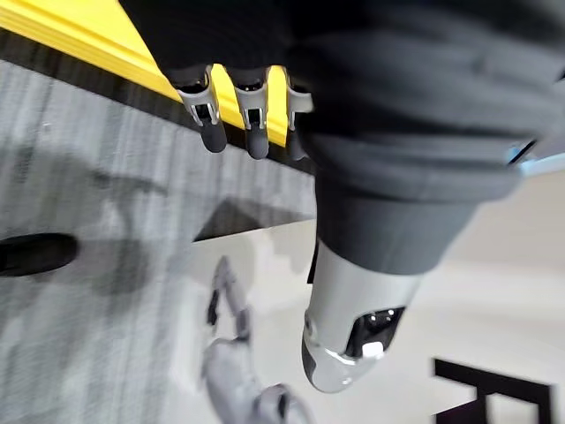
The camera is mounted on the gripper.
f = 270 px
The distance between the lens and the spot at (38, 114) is 47.3 centimeters.
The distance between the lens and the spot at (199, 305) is 49.4 centimeters.
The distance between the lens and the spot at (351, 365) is 8.4 centimeters.
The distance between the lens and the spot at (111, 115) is 54.3 centimeters.
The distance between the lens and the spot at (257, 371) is 31.4 centimeters.
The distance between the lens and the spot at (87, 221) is 49.5 centimeters.
